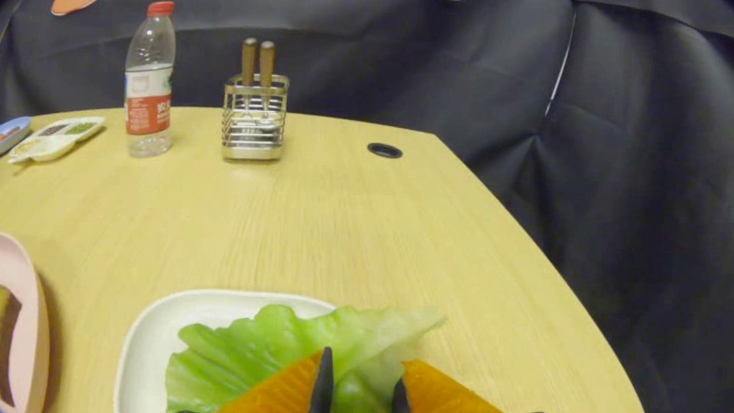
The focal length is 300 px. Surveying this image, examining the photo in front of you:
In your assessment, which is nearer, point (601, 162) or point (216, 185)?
point (216, 185)

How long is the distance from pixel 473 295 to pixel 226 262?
7.64 inches

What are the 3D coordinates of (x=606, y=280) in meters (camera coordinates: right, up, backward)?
(0.562, -0.191, -0.521)

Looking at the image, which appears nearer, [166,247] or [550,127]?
[166,247]

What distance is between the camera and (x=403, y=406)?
0.09m

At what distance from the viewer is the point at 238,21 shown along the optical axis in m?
0.51

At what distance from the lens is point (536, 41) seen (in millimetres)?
601

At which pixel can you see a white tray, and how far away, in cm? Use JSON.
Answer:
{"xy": [151, 347], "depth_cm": 12.0}

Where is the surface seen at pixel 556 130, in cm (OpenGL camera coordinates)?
(50.8, 24.4, -67.7)

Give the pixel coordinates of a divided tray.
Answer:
(57,139)

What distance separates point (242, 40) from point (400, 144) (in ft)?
1.51

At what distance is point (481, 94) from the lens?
2.316 feet

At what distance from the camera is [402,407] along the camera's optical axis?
0.09m

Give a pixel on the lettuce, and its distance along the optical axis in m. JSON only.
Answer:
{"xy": [270, 347], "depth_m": 0.137}

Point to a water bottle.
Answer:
(151, 79)

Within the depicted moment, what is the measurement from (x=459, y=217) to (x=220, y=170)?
285 millimetres

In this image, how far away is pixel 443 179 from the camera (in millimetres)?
425

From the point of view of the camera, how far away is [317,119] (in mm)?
592

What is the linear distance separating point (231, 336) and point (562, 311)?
26.3 cm

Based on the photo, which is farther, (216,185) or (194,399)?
(216,185)

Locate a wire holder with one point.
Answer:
[254,118]

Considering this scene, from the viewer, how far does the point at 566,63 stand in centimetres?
61.0

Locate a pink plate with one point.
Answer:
(29, 291)
